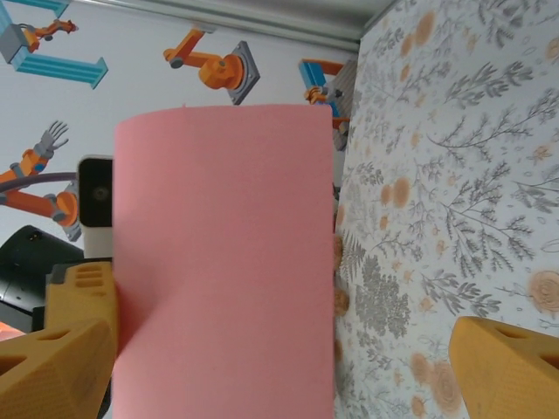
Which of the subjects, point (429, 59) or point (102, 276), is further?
point (429, 59)

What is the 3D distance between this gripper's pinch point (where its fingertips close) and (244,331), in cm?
3.2

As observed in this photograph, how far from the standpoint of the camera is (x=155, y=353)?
5.11 inches

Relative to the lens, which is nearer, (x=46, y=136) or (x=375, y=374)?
(x=375, y=374)

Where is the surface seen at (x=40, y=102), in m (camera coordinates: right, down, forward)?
(-0.444, -0.197, 0.631)

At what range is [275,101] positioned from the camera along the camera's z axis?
704 mm

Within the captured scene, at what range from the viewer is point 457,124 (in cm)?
34.2

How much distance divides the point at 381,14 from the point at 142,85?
1.467ft

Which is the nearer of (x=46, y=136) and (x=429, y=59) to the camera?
(x=429, y=59)

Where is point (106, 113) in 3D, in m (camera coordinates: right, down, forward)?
(-0.330, -0.182, 0.650)

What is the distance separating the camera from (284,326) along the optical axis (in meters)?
0.12

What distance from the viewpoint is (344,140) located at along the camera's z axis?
0.73 meters

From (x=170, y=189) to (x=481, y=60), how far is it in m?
0.32

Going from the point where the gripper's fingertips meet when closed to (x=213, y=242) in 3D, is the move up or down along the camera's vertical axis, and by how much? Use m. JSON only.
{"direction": "up", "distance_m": 0.022}

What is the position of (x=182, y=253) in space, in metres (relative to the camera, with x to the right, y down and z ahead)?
(-0.036, 0.017, 0.127)

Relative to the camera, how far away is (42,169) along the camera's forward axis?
0.64m

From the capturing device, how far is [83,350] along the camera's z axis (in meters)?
0.08

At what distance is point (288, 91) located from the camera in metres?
0.71

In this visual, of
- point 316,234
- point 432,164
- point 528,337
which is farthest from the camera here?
point 432,164

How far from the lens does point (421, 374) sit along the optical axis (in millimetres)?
355

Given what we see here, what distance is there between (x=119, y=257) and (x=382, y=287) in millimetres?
386

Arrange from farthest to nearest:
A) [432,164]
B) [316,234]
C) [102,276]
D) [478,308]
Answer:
1. [432,164]
2. [478,308]
3. [102,276]
4. [316,234]

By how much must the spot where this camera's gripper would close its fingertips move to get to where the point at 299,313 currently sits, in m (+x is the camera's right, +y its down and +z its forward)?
(0.006, 0.002, 0.024)

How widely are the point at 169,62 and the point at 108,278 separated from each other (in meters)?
0.61

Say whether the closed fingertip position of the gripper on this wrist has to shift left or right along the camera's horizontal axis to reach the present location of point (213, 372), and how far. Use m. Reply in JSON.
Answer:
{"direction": "left", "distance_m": 0.025}

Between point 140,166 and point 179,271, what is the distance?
45 mm

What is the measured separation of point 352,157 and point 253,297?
532 mm
